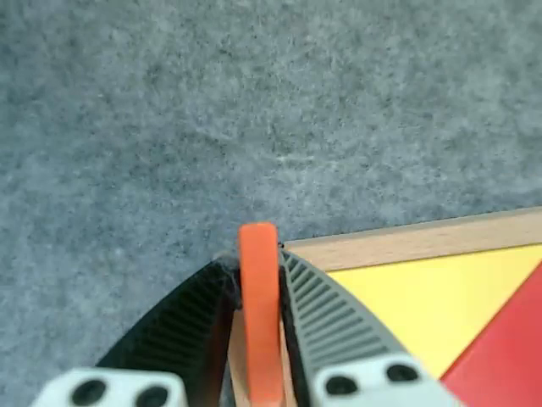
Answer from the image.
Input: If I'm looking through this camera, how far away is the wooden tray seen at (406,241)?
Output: 121 mm
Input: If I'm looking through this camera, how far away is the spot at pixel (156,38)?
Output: 119 mm
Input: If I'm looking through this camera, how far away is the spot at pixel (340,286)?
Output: 105 mm
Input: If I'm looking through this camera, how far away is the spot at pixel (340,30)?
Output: 120 mm
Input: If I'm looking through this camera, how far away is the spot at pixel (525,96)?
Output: 124 mm
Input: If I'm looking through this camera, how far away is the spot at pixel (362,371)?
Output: 75 mm
